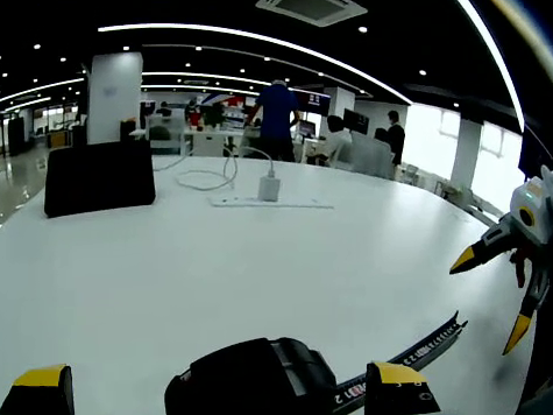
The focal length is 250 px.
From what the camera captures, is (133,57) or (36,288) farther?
(133,57)

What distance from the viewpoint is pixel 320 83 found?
6.260 meters

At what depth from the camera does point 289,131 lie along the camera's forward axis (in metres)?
3.089

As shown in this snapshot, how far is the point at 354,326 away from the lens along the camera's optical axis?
226 mm

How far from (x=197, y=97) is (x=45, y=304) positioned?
6.529 meters

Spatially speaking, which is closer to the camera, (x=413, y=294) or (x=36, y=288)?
(x=36, y=288)

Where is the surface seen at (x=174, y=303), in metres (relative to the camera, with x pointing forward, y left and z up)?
(0.209, 0.097, -0.091)

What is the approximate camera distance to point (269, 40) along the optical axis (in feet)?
11.830

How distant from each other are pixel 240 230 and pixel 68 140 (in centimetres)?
624.5

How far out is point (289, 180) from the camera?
814 mm

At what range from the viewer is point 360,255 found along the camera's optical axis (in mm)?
384

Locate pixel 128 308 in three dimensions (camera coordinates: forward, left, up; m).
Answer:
(0.187, 0.137, -0.092)

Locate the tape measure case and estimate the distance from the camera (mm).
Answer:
(250, 401), 68 mm

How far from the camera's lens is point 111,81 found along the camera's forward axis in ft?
13.033

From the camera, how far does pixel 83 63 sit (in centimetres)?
346.6

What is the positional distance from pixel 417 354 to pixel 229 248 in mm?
268

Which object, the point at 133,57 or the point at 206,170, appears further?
the point at 133,57

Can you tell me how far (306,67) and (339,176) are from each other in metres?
4.781
